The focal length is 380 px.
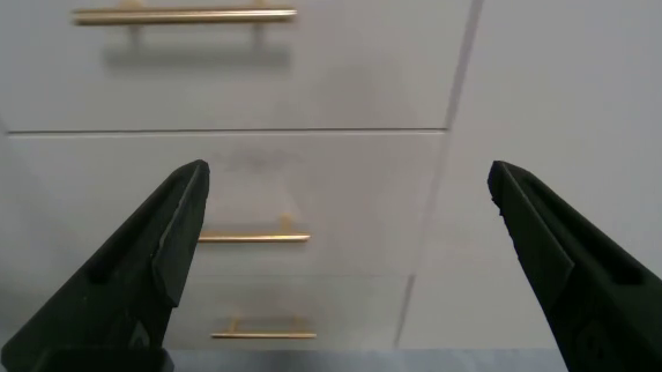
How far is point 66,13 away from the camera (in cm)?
26.3

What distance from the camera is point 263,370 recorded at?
0.717m

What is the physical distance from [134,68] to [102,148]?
0.100m

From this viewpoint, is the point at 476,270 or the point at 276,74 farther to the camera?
the point at 476,270

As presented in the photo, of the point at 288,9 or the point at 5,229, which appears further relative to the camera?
the point at 5,229

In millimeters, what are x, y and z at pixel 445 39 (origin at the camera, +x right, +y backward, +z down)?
(87, -289, -112)

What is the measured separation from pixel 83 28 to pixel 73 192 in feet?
0.636

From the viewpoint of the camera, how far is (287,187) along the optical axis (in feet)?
1.303

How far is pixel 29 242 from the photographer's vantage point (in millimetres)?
453

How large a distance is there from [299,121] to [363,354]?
1.802ft

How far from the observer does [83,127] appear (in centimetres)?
33.5

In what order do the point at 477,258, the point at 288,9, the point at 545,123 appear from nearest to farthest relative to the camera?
the point at 288,9 → the point at 545,123 → the point at 477,258

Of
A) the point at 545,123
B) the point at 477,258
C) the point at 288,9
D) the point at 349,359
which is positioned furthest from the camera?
the point at 349,359

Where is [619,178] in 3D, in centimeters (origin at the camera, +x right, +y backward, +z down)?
(30.7, -40.5, -0.8)

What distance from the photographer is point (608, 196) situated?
0.425 metres

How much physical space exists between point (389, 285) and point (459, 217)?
0.161m

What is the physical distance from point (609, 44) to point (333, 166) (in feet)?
0.813

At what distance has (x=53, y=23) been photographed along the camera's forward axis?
0.268 metres

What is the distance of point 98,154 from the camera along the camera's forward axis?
357 mm

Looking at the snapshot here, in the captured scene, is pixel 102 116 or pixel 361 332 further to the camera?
pixel 361 332

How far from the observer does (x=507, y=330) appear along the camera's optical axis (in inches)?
26.60

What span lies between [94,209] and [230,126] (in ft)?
0.658

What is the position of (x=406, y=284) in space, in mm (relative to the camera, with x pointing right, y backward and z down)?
(107, -546, 141)
